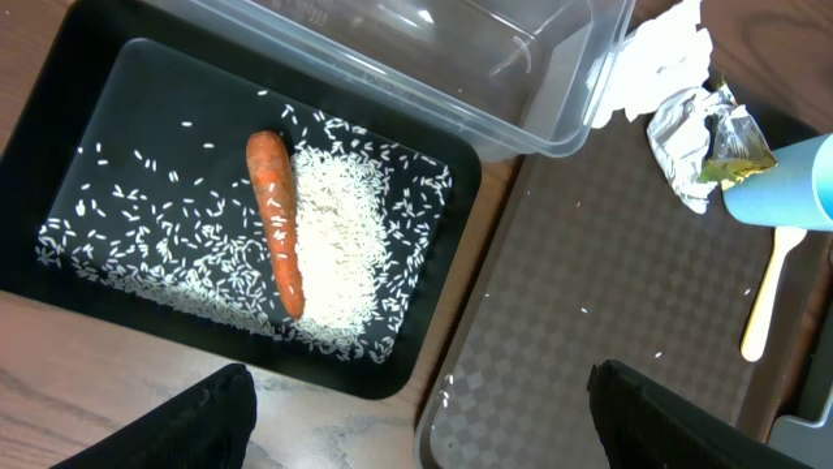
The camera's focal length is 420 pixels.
Would a robot that believes the carrot is further right than the cup in this view be mistaken?
Answer: Yes
Would the right arm have the shorter reach to the cup, if arms stood at the photo's left and right edges?
Answer: Yes
Which side of the image centre has room free of the black tray at (102, 24), right or left?
Answer: Right
Suppose a camera move to centre the carrot is too large. Which side of centre will the carrot end up on, left or right?
Answer: Right
